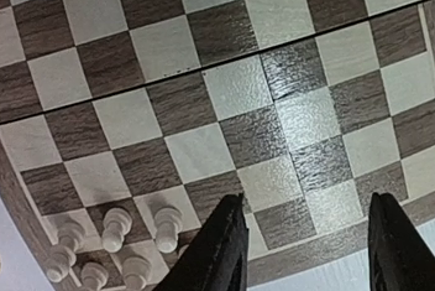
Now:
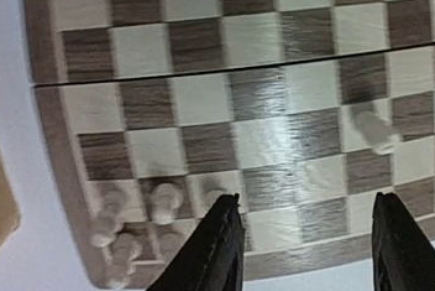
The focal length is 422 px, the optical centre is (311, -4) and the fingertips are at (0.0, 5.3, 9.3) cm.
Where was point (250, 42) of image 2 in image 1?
[163, 51]
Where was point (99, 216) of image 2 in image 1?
[52, 251]
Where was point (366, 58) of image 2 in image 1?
[292, 48]
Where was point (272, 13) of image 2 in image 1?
[181, 16]
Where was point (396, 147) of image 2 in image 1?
[347, 137]
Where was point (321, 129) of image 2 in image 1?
[260, 130]
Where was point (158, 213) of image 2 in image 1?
[106, 241]
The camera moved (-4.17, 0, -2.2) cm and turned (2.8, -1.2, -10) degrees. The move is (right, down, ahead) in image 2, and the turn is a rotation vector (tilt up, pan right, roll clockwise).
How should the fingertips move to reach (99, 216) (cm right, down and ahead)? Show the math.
Match in image 1: (52, 251)
Lens distortion: too large to triangulate
Depth ≈ 18.4 cm
Right of the camera ≈ -11.3 cm
Down from the camera ≈ 11.6 cm
Offset = (right, down, depth) - fingertips = (-11.3, 11.6, 18.4) - (0.0, 5.3, 9.3) = (-11.3, 6.3, 9.1) cm
Would closing now pinch that exact spot? no
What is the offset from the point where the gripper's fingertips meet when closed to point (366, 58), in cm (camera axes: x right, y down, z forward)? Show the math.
Match in image 1: (292, 48)
Lens distortion: small
Without the rotation = (292, 48) rotated by (-2.8, 1.2, 10) degrees = (290, 66)
Disparity in x = 290 - 366 = -76 px
Pixels from centre = 290 - 311 = -21 px
Depth = (focal length × move right - pixels from centre × move ahead) / disparity = (422 × (-4.17) - (-21) × (-2.2)) / (-76) = (-1759.74 - 46.2) / (-76) = -1805.94 / (-76) = 23.8 cm
Right of the camera = (x - centre x) × depth / focal length = (366 - 311) × 23.8 / 422 = 3.1 cm
Down from the camera = (y - centre y) × depth / focal length = (58 - (-4)) × 23.8 / 422 = 3.5 cm
Offset = (right, down, depth) - fingertips = (3.1, 3.5, 23.8) - (0.0, 5.3, 9.3) = (3.1, -1.8, 14.5) cm
Would closing now pinch that exact spot? no
